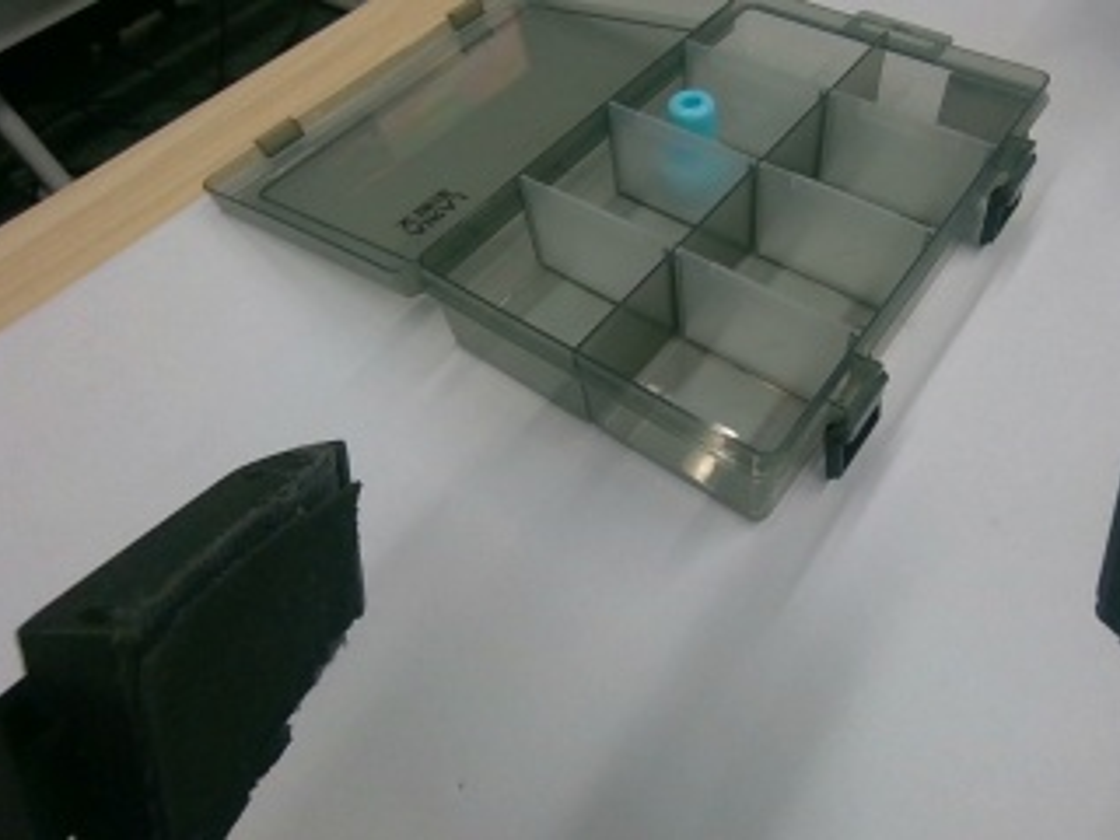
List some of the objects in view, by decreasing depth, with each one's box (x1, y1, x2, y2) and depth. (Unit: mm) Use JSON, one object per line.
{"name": "light blue cylinder", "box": [668, 88, 718, 140], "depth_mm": 278}
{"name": "gray transparent compartment box", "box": [206, 0, 1046, 518], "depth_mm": 241}

